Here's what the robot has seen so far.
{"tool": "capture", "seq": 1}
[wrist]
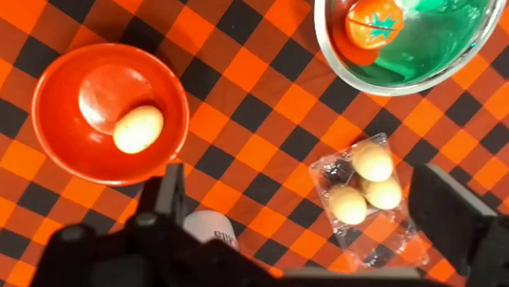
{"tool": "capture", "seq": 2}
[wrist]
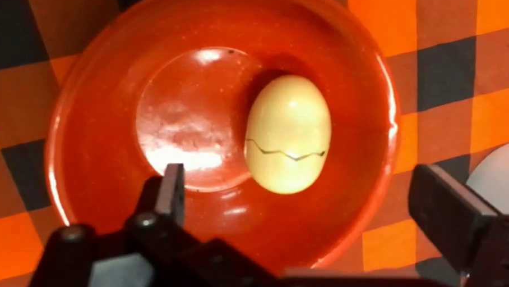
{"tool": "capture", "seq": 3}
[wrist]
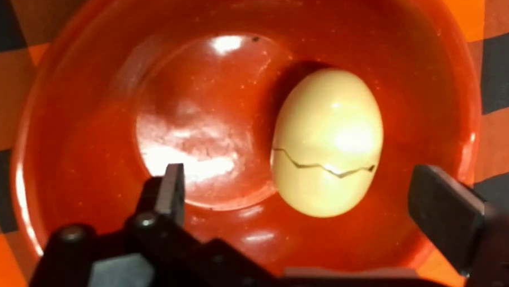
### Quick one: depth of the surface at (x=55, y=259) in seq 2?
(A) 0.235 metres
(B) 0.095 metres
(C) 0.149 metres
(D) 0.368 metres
B

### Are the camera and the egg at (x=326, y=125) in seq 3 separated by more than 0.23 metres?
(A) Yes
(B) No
B

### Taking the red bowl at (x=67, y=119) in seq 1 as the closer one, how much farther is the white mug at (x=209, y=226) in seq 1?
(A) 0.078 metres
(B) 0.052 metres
A

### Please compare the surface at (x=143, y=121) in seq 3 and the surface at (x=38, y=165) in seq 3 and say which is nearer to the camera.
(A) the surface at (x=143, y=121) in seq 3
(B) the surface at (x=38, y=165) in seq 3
B

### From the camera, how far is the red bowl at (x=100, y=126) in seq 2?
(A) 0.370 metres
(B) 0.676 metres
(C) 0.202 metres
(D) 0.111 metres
C

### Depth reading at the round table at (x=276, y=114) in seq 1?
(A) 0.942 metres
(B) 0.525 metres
B

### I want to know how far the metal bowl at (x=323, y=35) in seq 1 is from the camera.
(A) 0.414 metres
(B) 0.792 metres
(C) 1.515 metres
A

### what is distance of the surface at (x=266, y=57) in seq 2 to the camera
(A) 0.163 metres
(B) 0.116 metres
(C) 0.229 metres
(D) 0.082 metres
C

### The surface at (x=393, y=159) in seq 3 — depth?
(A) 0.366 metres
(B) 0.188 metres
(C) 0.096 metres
B

